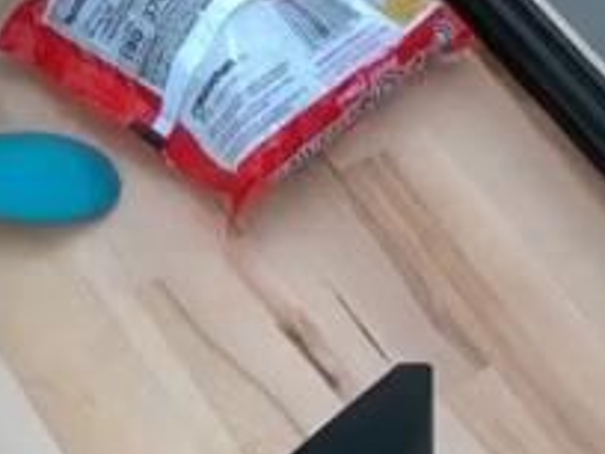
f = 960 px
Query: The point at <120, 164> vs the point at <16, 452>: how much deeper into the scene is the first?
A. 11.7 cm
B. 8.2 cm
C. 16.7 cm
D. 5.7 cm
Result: D. 5.7 cm
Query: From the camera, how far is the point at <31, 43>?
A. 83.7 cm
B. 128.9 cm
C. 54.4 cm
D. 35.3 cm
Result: D. 35.3 cm
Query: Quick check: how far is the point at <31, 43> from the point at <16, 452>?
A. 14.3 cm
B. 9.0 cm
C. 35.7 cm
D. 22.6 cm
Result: A. 14.3 cm
